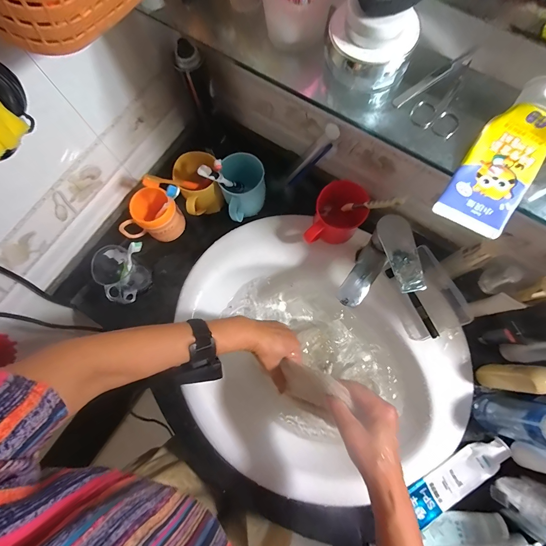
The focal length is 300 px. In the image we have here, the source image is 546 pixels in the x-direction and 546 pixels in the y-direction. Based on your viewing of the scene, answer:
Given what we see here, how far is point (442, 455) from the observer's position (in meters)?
0.49

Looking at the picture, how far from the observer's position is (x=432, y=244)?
556 millimetres

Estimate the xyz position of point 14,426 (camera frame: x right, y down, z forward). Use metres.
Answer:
(-0.199, 0.118, 0.231)

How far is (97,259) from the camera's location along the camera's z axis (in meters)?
0.52

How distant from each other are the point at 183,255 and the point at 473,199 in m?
0.50

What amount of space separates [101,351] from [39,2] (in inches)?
11.83

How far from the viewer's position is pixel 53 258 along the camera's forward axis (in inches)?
19.93

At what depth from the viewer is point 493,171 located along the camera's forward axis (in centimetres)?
24.3

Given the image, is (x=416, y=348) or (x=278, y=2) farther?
(x=416, y=348)

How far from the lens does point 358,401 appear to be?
35.1 centimetres

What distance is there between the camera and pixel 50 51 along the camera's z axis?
24.2 centimetres

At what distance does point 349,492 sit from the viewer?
1.587ft

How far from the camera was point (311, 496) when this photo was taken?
485 millimetres

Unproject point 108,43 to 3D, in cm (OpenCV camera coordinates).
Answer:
(-20.5, -28.7, 37.4)

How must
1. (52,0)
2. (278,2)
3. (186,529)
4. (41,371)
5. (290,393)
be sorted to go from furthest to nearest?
(290,393) → (186,529) → (41,371) → (278,2) → (52,0)

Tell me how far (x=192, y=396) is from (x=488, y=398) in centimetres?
50.5

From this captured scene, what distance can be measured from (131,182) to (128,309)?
0.790 feet

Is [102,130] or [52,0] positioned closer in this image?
[52,0]

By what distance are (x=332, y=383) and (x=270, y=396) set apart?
41.8 centimetres

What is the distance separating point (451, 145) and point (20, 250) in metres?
0.57

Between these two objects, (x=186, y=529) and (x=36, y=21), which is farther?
(x=186, y=529)

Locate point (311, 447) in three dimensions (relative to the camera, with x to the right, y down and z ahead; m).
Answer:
(0.067, 0.306, 0.526)

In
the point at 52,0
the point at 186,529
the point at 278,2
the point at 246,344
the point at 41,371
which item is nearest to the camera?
the point at 52,0
